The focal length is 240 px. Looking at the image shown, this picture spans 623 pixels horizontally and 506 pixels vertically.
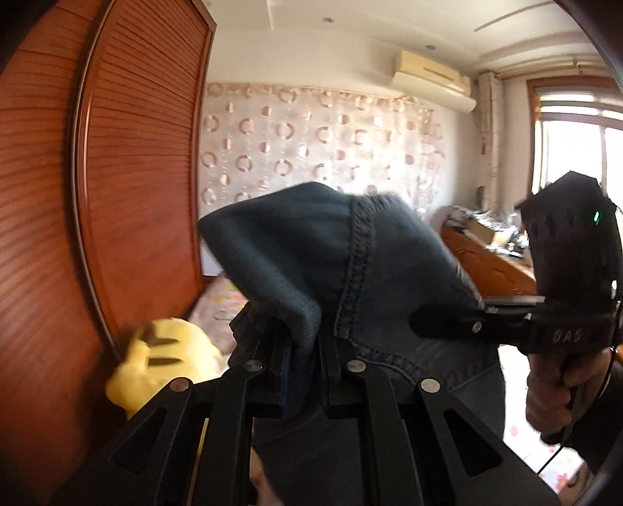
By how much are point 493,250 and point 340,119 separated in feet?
5.238

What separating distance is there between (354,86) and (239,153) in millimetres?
1113

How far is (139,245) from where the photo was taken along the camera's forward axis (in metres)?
0.587

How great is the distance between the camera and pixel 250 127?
1653mm

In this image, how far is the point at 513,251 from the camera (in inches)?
54.82

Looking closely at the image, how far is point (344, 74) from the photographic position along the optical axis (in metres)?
1.527

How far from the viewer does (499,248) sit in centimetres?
145.2

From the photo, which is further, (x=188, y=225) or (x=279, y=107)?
(x=279, y=107)

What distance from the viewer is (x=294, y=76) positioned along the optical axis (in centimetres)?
151.3

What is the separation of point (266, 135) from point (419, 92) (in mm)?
1394

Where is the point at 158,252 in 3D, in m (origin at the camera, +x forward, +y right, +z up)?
(0.705, -0.501, 0.034)

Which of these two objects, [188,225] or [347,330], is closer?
[347,330]

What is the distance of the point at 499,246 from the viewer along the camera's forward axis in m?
1.468

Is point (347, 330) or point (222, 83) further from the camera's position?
point (222, 83)

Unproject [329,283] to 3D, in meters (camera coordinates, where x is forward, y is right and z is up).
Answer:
(0.114, 0.011, -0.010)

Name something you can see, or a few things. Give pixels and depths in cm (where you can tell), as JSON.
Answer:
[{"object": "cluttered wooden desk", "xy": [495, 265], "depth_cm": 139.9}, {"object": "yellow plush toy", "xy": [156, 366], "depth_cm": 42.7}, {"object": "blue denim pants", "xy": [280, 249]}]

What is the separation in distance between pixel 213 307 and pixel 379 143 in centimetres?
176.9

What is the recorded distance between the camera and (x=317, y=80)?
1.542 meters
